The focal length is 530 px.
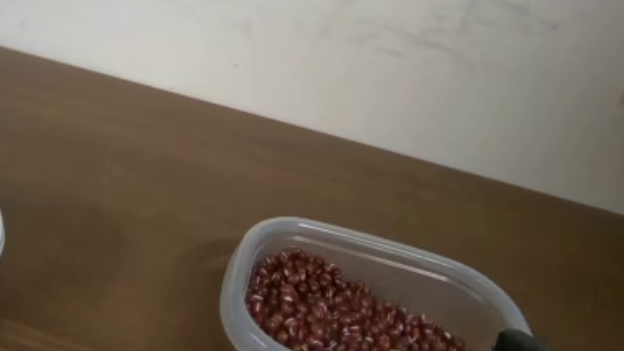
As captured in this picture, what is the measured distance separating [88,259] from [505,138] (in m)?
0.498

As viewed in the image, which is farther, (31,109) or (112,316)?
(31,109)

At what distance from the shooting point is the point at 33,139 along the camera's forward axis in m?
0.441

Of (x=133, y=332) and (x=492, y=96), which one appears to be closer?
(x=133, y=332)

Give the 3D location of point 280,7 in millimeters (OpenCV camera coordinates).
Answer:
(-36, -188, 580)

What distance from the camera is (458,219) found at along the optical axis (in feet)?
1.803

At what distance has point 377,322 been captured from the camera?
0.969ft

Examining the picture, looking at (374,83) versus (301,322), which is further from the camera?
(374,83)

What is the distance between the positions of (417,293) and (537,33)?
385 millimetres

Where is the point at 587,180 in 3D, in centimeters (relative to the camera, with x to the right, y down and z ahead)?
(32.5, 0.5, 67.4)

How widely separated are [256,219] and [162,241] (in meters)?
0.089

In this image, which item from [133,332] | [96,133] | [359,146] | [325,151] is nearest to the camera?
[133,332]

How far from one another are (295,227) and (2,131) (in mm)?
304

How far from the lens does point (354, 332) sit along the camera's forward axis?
0.280 meters

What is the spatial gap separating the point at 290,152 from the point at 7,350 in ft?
1.162

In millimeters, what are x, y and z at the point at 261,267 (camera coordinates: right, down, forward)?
(-29, 51, 290)

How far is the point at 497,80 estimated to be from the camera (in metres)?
0.617

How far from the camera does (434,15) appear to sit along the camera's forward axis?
22.96 inches

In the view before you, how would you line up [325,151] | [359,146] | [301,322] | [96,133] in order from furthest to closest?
[359,146] > [325,151] > [96,133] > [301,322]

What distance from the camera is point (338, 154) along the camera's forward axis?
0.599 metres

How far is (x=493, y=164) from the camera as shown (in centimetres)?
66.7

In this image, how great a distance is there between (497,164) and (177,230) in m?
0.427

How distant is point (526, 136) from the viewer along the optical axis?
2.129 ft
